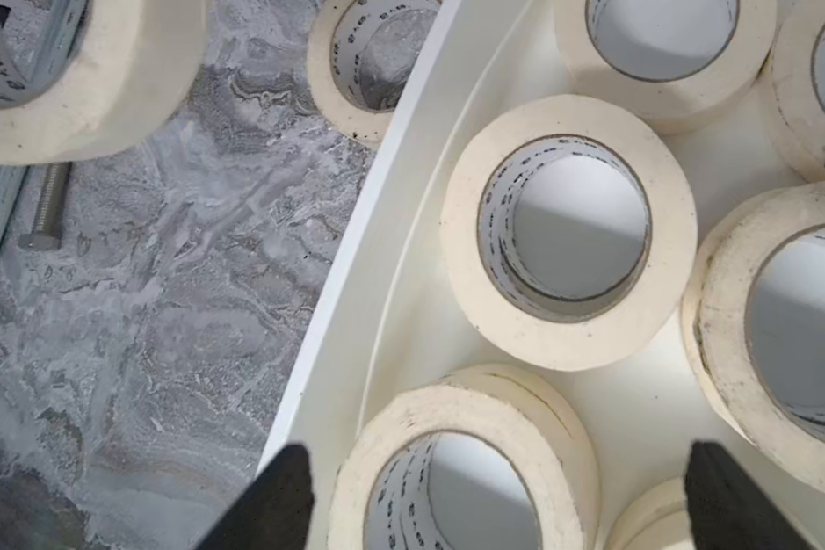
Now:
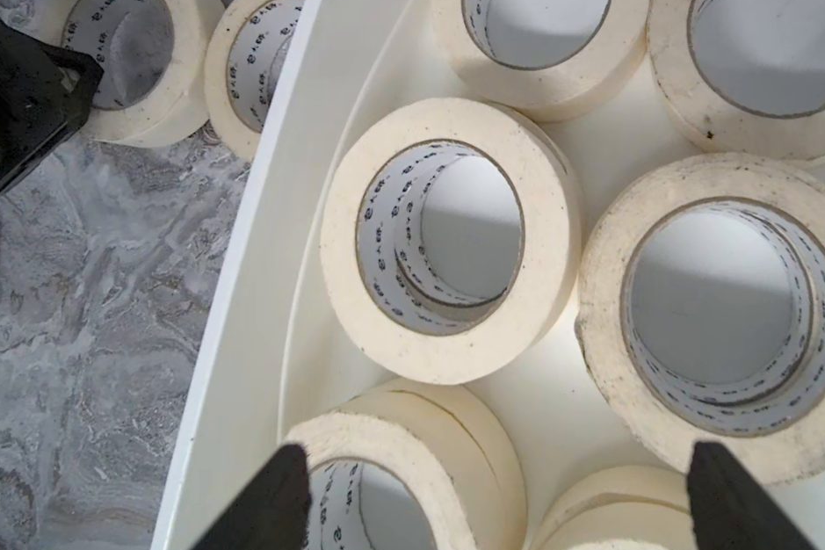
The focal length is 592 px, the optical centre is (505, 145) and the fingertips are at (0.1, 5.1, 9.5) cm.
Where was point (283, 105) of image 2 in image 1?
[420, 84]
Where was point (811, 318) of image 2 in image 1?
out of view
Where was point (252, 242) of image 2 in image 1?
[377, 209]
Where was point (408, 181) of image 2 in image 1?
[521, 172]
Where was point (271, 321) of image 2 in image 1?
[377, 291]
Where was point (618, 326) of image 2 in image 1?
[741, 333]
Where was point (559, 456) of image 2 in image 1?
[640, 457]
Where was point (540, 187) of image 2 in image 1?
[670, 191]
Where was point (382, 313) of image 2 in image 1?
[499, 294]
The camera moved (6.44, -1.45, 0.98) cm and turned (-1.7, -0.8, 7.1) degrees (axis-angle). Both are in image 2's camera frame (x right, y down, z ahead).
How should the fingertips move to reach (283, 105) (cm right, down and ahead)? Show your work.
Match in image 1: (420, 84)
Lens distortion: small
Without the rotation = (420, 84) rotated by (1.7, 0.8, -7.1) degrees = (420, 77)
Disparity in x = 420 - 283 = 137 px
Pixels from centre = 420 - 505 = -85 px
Depth = (focal length × move right - pixels from centre × move ahead) / disparity = (592 × 6.44 - (-85) × 0.98) / 137 = (3812.48 - (-83.3)) / 137 = 3895.78 / 137 = 28.4 cm
Right of the camera ≈ -10.6 cm
Down from the camera ≈ -1.7 cm
From the fingertips = (right, down, depth) - fingertips = (-10.6, -1.7, 28.4) - (0.1, 5.1, 9.5) = (-10.7, -6.8, 18.9) cm
Between the fingers? no
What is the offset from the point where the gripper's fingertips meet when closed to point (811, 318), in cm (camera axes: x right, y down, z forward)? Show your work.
Match in image 1: out of view, so can't triangulate
Depth by eye ≈ 24.9 cm
Right of the camera ≈ 12.9 cm
Down from the camera ≈ 6.8 cm
From the fingertips = (right, down, depth) - fingertips = (12.9, 6.8, 24.9) - (0.1, 5.1, 9.5) = (12.8, 1.7, 15.4) cm
Between the fingers? no
